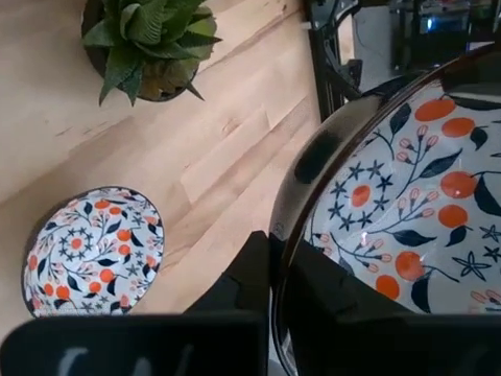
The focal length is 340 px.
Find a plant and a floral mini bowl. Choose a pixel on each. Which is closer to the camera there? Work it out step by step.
Plant: pixel (154, 32), depth: about 21.6 cm
Floral mini bowl: pixel (94, 255), depth: about 31.5 cm
Comparison: 21.6 < 31.5
Answer: plant
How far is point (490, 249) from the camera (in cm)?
14.3
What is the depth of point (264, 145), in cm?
52.9
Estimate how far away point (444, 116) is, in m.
0.125
